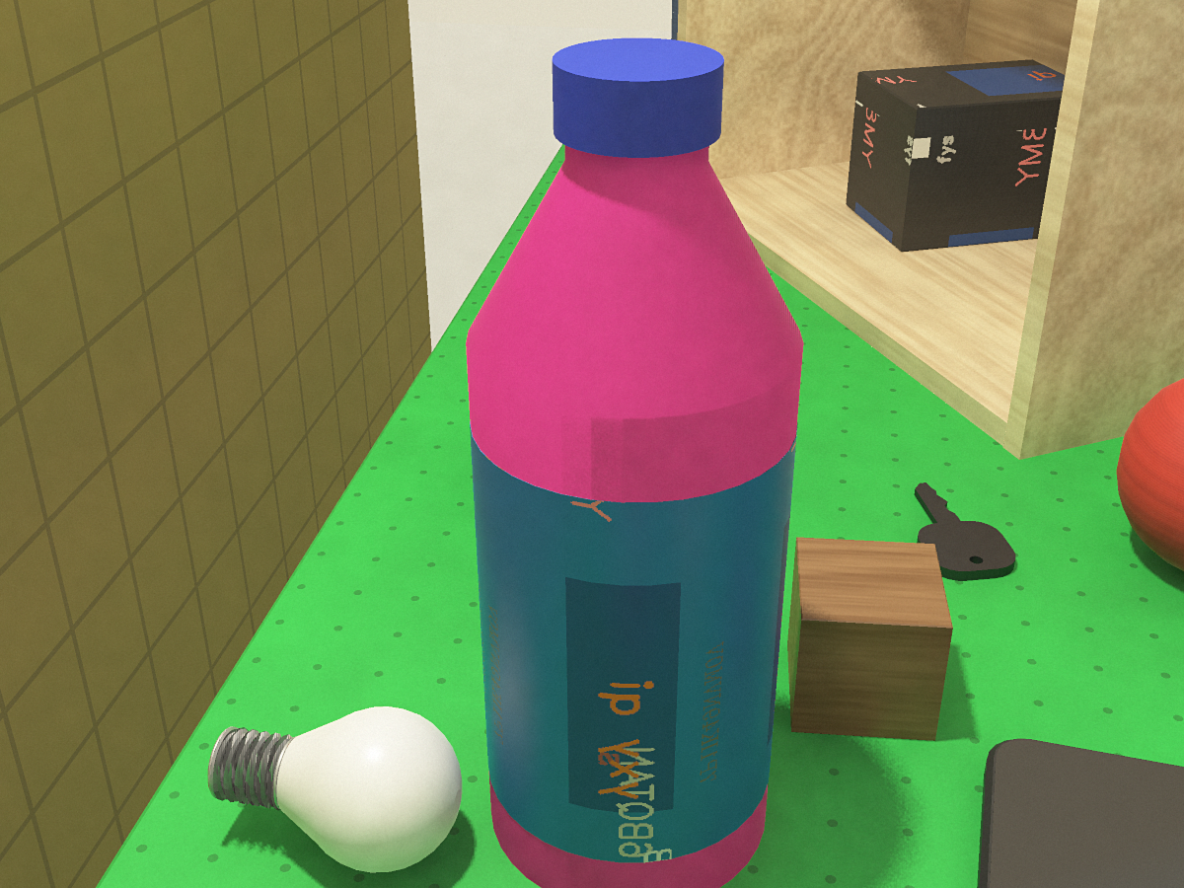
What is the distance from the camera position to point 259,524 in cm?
63.7

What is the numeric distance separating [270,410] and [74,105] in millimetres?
212

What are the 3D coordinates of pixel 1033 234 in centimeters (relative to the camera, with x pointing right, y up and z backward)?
(19.8, 9.4, -61.7)

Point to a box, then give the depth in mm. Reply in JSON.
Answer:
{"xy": [953, 152], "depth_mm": 587}

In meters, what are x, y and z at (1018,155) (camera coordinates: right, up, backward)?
(0.185, 0.125, -0.595)

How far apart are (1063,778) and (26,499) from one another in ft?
1.06

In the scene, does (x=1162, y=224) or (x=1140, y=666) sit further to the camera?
(x=1162, y=224)

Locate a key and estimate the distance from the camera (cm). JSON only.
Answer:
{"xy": [963, 542], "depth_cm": 41.7}

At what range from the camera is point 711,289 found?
24.1cm

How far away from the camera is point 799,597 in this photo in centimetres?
34.0

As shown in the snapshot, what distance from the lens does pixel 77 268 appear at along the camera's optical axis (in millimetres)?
463

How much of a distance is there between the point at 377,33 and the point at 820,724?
1.720ft

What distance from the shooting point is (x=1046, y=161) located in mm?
600

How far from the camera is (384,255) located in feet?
2.59

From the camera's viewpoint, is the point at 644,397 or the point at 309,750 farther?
the point at 309,750

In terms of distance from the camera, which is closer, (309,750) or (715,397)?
(715,397)

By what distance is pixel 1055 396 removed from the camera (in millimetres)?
459

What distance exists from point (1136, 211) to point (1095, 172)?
24 mm

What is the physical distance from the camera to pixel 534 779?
0.951 feet
